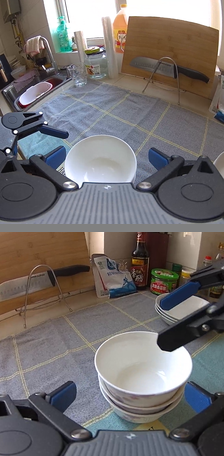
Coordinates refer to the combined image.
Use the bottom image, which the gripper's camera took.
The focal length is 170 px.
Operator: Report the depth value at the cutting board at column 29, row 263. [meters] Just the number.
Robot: 0.394
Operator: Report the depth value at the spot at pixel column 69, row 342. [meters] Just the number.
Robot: 0.369
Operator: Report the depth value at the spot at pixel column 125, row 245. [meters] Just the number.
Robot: 0.614
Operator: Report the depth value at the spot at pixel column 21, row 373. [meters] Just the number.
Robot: 0.290
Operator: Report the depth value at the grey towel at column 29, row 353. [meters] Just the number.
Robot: 0.337
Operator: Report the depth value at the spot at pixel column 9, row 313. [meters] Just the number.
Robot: 0.477
